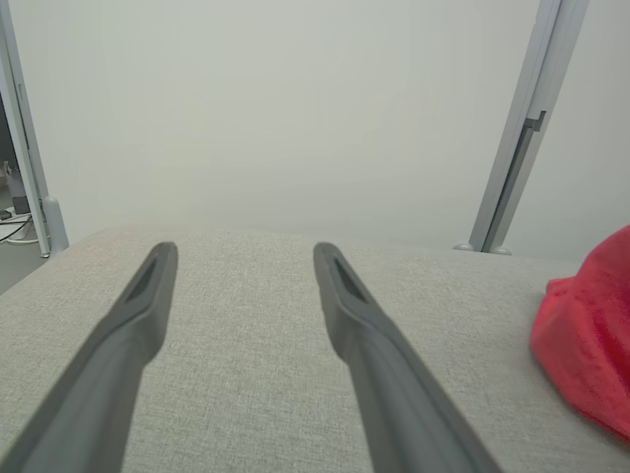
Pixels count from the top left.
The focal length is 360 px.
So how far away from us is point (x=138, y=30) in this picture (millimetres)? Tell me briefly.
616 millimeters or so.
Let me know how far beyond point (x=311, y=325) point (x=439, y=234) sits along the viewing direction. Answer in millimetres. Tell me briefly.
I'd say 464 millimeters.
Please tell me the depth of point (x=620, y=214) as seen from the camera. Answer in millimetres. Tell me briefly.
It's about 721 millimeters away.
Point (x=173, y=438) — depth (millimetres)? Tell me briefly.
Its depth is about 201 millimeters.
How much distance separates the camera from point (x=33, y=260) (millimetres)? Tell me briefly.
About 933 millimeters.
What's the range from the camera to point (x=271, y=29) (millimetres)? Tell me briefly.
Close to 609 millimeters.
